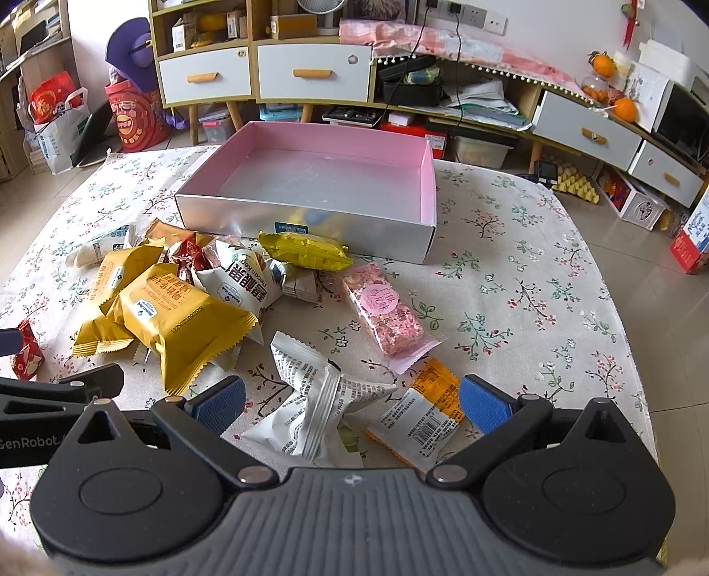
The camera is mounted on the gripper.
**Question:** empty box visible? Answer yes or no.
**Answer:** Yes

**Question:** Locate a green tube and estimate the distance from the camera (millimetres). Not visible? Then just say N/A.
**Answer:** N/A

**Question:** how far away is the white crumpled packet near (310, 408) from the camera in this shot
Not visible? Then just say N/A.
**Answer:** Around 155 mm

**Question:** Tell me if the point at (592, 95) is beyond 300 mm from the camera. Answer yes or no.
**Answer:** Yes

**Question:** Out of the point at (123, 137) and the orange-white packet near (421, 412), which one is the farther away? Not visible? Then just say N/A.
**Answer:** The point at (123, 137)

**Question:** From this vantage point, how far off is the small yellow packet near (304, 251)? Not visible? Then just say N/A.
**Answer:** Around 219 mm

